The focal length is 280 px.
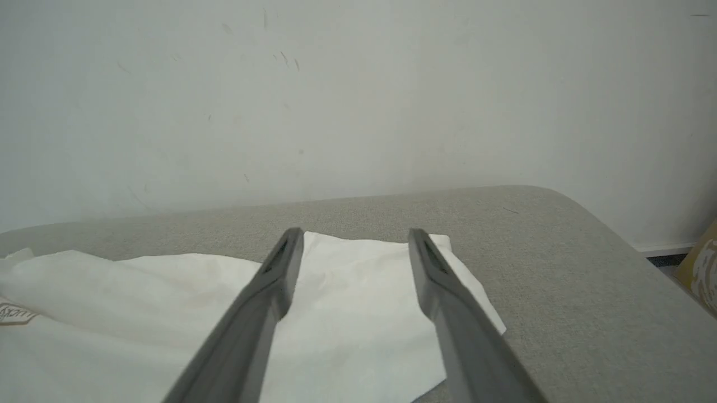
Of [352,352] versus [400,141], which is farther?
[400,141]

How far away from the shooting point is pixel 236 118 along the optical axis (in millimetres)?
498

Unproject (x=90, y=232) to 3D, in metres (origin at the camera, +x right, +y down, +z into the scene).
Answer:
(-0.428, 0.049, 0.432)

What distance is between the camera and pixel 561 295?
254 mm

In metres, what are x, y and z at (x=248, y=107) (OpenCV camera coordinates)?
(-0.189, -0.166, 0.485)

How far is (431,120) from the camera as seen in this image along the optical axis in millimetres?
493

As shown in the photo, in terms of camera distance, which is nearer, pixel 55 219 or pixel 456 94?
pixel 456 94

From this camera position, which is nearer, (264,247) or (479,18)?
(264,247)

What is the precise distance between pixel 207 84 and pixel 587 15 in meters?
0.61

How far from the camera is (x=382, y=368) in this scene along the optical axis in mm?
206

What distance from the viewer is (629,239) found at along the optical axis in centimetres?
63.9

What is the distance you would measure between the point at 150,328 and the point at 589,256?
45.5 centimetres

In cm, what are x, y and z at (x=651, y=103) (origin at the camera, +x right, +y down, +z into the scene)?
(52.9, -17.6, 46.3)

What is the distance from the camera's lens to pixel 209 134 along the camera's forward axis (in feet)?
1.69

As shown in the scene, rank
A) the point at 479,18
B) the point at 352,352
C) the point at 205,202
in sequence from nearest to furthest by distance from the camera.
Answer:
the point at 352,352 < the point at 479,18 < the point at 205,202

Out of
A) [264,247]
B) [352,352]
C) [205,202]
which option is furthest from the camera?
[205,202]

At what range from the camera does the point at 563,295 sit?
25.4 cm

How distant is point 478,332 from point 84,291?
39.1 cm

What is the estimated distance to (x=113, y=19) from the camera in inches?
16.05

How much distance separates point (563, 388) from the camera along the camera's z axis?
0.615 feet

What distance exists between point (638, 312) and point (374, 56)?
447 millimetres

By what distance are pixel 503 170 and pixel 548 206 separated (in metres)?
0.17

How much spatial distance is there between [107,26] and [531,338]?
0.69 m
